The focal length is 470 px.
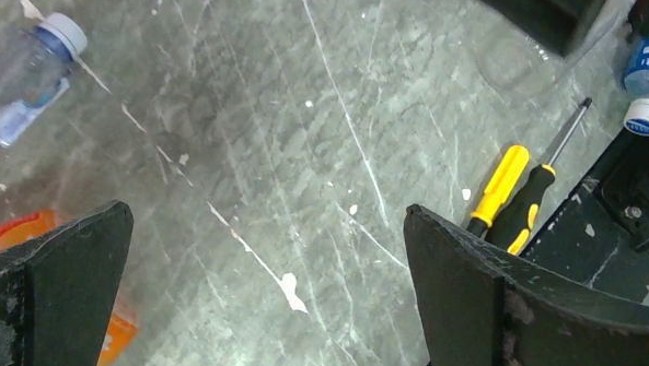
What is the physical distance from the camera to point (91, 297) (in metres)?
0.116

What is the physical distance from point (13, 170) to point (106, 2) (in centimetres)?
14.6

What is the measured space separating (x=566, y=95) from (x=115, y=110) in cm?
41.4

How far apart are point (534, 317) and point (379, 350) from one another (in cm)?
33.2

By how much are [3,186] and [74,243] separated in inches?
10.67

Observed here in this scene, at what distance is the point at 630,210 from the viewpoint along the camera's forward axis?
1.510 feet

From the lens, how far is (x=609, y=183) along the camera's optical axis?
1.527ft

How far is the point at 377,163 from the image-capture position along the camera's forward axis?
40.5 cm

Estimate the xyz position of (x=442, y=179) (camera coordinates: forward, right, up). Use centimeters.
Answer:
(42.2, 10.2, 0.3)

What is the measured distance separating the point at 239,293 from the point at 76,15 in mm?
248

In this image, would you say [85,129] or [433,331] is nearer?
[433,331]

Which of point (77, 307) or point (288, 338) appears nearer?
point (77, 307)

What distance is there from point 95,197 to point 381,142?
0.762ft

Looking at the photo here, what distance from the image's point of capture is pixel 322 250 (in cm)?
38.2

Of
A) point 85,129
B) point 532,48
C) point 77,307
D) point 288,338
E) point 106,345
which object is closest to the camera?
point 77,307

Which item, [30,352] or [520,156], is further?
[520,156]

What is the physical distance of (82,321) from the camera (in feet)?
0.366

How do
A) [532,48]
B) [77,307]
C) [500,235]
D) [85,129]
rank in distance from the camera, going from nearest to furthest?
[77,307], [85,129], [500,235], [532,48]

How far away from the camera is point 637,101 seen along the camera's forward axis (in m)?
0.462

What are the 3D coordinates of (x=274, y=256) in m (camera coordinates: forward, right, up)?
(0.370, -0.040, -0.057)

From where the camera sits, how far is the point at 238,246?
362mm

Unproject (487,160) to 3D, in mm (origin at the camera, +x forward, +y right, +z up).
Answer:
(437, 146, 21)

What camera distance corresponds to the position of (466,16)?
0.448m
